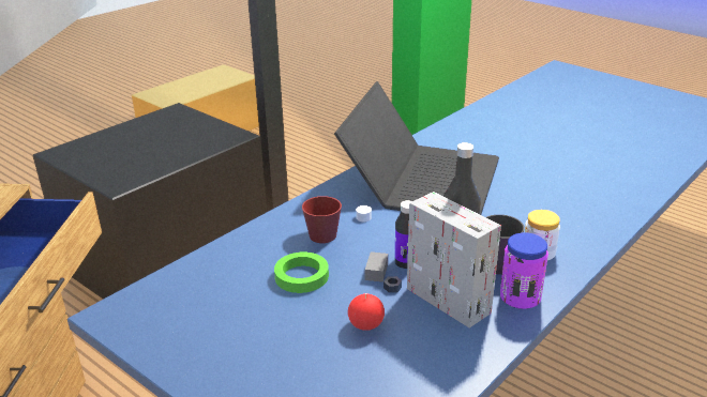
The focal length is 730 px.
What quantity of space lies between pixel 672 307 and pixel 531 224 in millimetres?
1330

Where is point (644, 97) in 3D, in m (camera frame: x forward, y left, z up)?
(2.331, -0.950, 0.330)

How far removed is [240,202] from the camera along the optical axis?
2.693 meters

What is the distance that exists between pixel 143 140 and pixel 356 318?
155.6 centimetres

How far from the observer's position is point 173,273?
152.5 cm

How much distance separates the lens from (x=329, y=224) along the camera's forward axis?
158.3cm

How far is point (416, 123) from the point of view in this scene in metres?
2.847

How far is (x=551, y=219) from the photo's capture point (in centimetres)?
150.9

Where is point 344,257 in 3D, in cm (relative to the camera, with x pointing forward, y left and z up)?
(156.6, 1.9, -12.7)

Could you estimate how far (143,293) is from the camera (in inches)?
57.76

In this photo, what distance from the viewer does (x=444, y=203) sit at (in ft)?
4.457

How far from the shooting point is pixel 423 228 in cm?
135.7

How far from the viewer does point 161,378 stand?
1260mm

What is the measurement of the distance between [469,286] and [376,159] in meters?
0.556

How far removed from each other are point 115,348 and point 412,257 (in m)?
0.572

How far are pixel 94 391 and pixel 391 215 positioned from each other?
1.163 meters

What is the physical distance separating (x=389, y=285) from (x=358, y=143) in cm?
42.5

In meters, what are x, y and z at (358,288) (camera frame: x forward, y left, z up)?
(1.470, -0.010, -0.182)

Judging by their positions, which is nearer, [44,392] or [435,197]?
[435,197]

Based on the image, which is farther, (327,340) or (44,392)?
(44,392)
